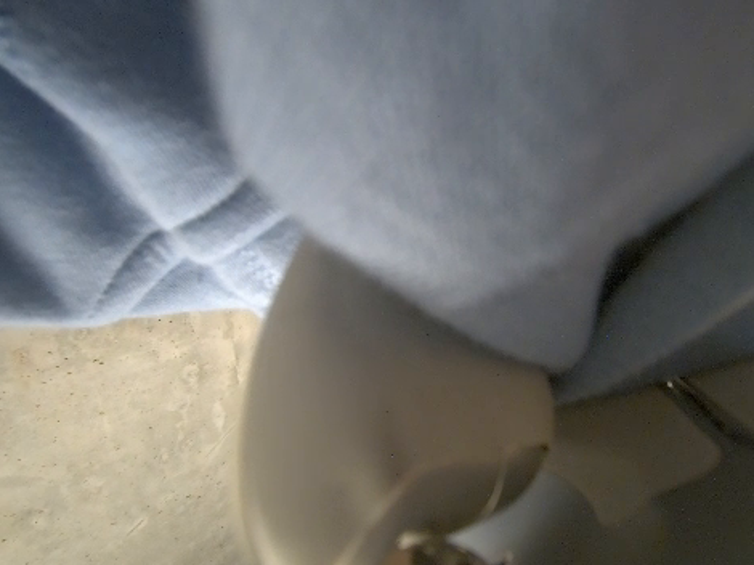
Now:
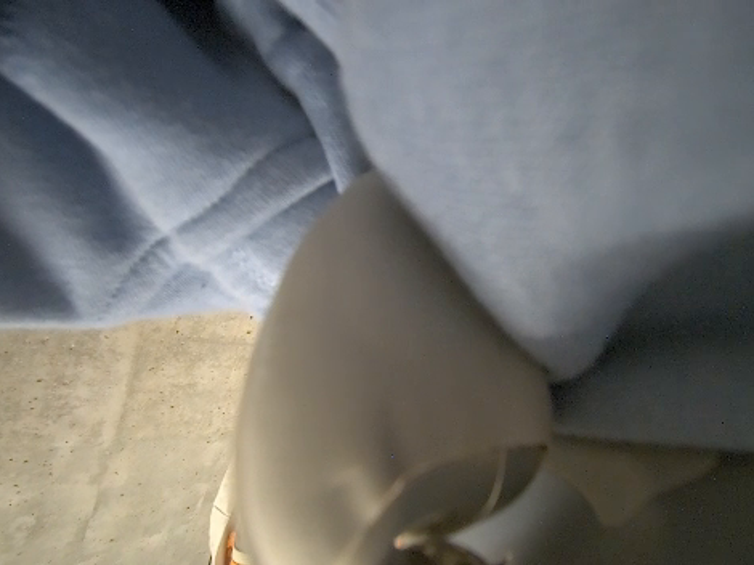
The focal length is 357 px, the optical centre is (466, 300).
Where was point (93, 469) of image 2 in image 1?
[223, 325]
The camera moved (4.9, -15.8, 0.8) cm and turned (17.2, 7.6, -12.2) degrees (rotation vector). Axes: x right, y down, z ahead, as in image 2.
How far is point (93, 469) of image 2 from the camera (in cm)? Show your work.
In image 1: (223, 325)
Lens distortion: small, but non-square pixels can throw off triangulation
Depth: about 72.8 cm
